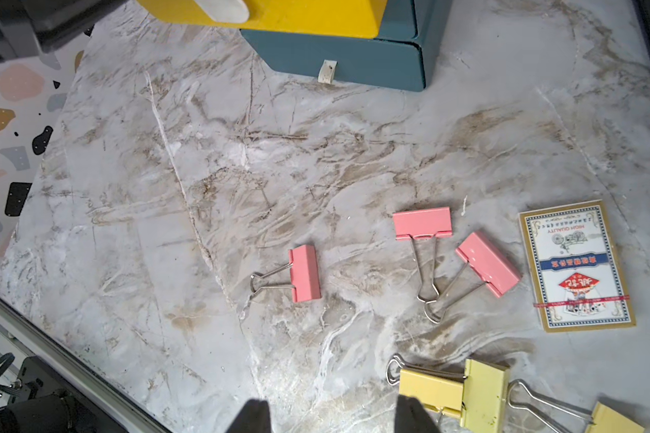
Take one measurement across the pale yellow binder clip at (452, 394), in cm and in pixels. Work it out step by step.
True span ≈ 9.4 cm
Opposite edges: (387, 379), (504, 407)
Apparent span = √((504 − 387)² + (407 − 379)²) = 120 px
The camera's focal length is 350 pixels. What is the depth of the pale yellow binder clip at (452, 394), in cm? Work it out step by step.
Distance = focal length × true span / apparent span = 350 × 9.4 / 120 = 27.4 cm
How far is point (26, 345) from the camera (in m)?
0.476
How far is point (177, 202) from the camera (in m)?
0.433
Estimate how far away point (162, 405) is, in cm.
38.9
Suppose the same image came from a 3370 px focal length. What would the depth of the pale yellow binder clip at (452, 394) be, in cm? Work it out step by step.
Distance = focal length × true span / apparent span = 3370 × 9.4 / 120 = 264.0 cm
